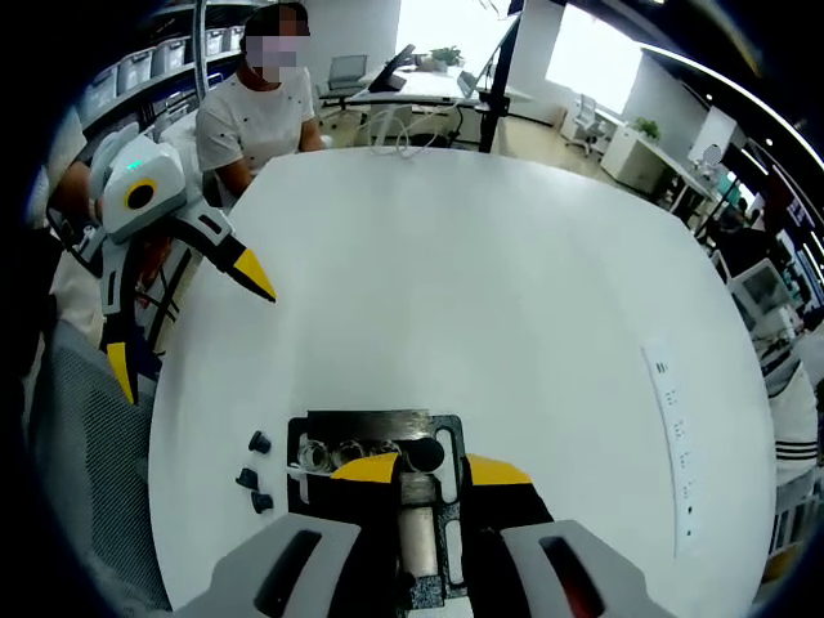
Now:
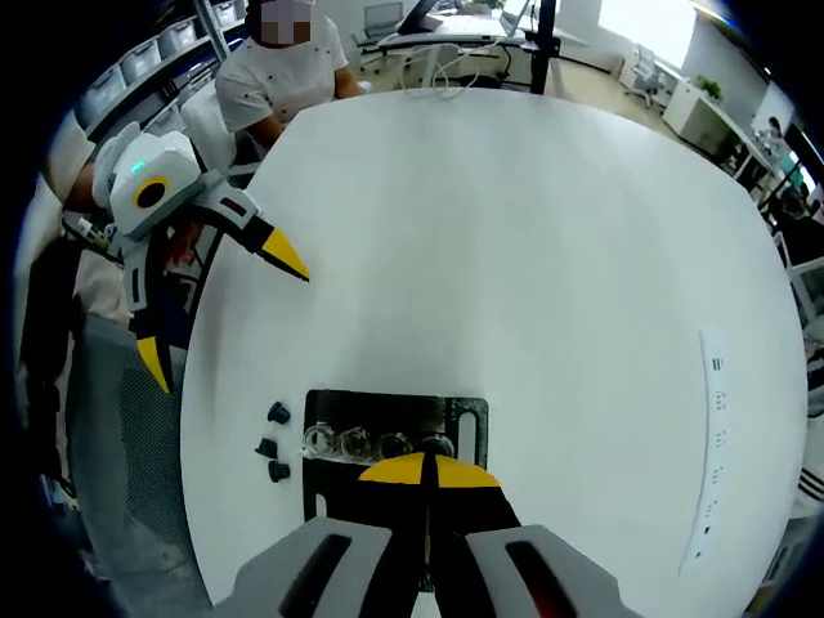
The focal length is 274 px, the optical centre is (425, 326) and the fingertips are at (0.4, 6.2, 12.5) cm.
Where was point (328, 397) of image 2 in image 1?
[310, 418]
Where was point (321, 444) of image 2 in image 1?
[309, 462]
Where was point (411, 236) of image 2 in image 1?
[374, 272]
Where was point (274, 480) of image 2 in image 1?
[257, 511]
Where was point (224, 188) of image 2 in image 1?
[203, 206]
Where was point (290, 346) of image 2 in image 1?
[263, 374]
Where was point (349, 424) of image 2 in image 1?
[337, 440]
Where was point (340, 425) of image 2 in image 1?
[328, 442]
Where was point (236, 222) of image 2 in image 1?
[211, 238]
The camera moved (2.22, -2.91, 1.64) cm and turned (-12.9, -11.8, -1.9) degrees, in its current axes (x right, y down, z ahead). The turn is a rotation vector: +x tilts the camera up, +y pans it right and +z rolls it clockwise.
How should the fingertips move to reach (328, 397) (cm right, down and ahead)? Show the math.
Same point in image 1: (310, 418)
Lens distortion: small
With the camera's turn undone = (310, 418) rotated by (12.9, 11.8, 1.9) degrees = (374, 347)
Parallax in y = 347 − 397 = -50 px
Pixels from centre = 347 − 326 = 21 px
Depth = (focal length × move down − pixels from centre × move ahead) / parallax = (274 × (-2.91) − 21 × 1.64) / (-50) = (-797.34 − 34.44) / (-50) = -831.78 / (-50) = 16.6 cm
Right of the camera ≈ -6.3 cm
Down from the camera ≈ 4.6 cm
Offset = (right, down, depth) − fingertips = (-6.3, 4.6, 16.6) − (0.4, 6.2, 12.5) = (-6.7, -1.6, 4.1) cm
Would the fingertips close on that exact spot? no
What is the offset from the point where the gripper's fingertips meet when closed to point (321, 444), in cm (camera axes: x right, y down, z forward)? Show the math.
Same point in image 1: (309, 462)
Lens distortion: large, but it has little effect on this depth
With the camera's turn undone = (309, 462) rotated by (12.9, 11.8, 1.9) degrees = (374, 384)
Parallax in y = 384 − 444 = -60 px
Pixels from centre = 384 − 326 = 58 px
Depth = (focal length × move down − pixels from centre × move ahead) / parallax = (274 × (-2.91) − 58 × 1.64) / (-60) = (-797.34 − 95.12) / (-60) = -892.46 / (-60) = 14.9 cm
Right of the camera ≈ -6.4 cm
Down from the camera ≈ 7.3 cm
Offset = (right, down, depth) − fingertips = (-6.4, 7.3, 14.9) − (0.4, 6.2, 12.5) = (-6.8, 1.1, 2.4) cm
Would the fingertips close on that exact spot? no
